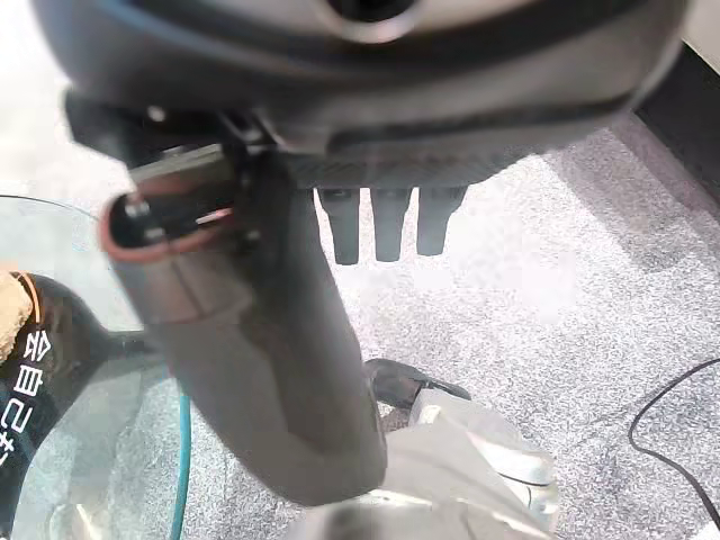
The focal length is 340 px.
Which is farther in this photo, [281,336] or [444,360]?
[444,360]

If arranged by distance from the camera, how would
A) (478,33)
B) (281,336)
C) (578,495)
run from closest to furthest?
(478,33) < (281,336) < (578,495)

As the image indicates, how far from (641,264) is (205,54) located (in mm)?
722

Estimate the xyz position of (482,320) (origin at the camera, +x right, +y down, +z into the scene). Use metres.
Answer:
(0.203, 0.066, 0.569)

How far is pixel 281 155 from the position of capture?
5.6cm

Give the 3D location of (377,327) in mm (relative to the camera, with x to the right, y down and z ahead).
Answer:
(28, 80, 576)

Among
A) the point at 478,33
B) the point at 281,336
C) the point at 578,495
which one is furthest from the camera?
the point at 578,495

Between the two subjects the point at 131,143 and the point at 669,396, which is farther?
the point at 669,396

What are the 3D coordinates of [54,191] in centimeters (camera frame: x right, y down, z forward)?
(-63.3, -18.4, 69.1)

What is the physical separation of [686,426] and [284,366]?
2.381 feet

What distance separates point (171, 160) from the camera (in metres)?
0.051

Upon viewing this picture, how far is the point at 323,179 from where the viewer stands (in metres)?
0.064

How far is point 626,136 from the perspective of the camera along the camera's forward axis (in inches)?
24.05

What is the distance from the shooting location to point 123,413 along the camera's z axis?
57.5 cm

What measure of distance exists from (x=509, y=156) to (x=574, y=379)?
0.605 metres

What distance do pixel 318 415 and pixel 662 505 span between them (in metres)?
0.708

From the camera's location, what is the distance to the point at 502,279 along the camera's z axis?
1.898 feet

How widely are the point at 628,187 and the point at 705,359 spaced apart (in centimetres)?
30.8

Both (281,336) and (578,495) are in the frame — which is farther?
(578,495)

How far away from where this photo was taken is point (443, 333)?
1.865ft

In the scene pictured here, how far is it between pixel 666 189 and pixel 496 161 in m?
0.745

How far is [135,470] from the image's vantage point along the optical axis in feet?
1.831

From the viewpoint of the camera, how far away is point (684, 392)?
53.1cm
